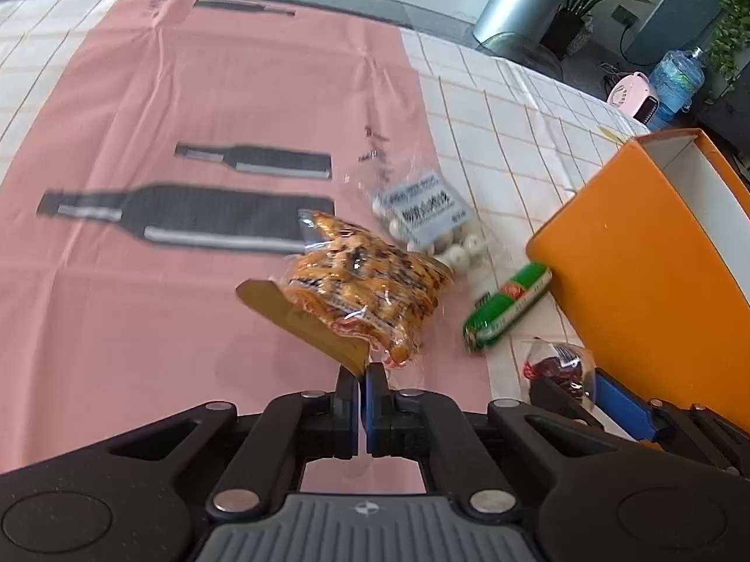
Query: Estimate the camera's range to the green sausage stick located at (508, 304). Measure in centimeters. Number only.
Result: 23.0
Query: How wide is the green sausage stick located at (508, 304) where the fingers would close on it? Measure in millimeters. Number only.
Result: 21
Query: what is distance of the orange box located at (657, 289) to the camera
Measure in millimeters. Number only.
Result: 209
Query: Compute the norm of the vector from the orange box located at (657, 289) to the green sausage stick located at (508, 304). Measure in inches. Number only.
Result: 3.6
